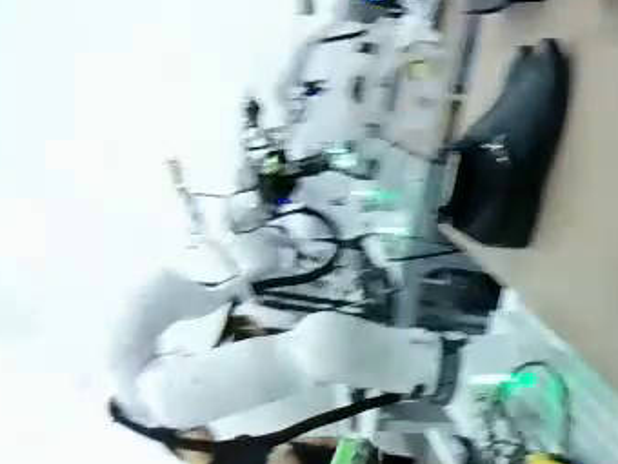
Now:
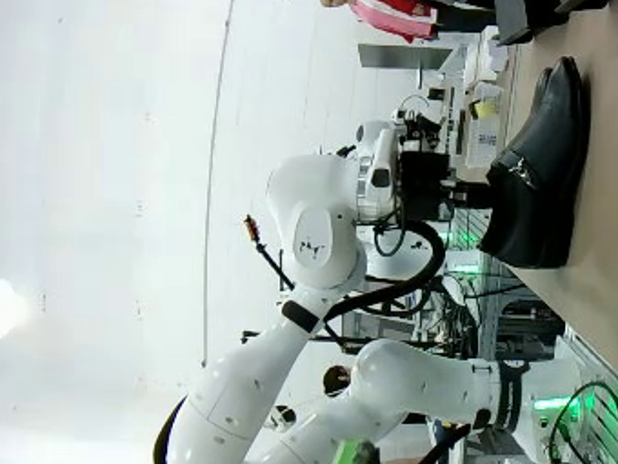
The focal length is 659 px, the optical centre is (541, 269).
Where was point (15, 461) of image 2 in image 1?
out of view
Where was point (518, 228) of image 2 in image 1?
[491, 205]
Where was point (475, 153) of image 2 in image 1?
[411, 114]
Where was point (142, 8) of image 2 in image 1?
out of view
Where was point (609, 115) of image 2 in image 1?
[592, 103]
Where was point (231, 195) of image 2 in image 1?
[150, 135]
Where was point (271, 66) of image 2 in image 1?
[203, 6]
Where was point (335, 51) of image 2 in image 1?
out of view
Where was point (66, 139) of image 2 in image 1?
out of view
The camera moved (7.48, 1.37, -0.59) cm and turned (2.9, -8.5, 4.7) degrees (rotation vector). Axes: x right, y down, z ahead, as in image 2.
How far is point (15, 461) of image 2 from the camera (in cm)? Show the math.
Match in image 1: out of view, so can't triangulate
Depth ≈ 338.5 cm
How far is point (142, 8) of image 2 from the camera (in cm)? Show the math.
Match in image 1: out of view, so can't triangulate
Depth ≈ 442.5 cm
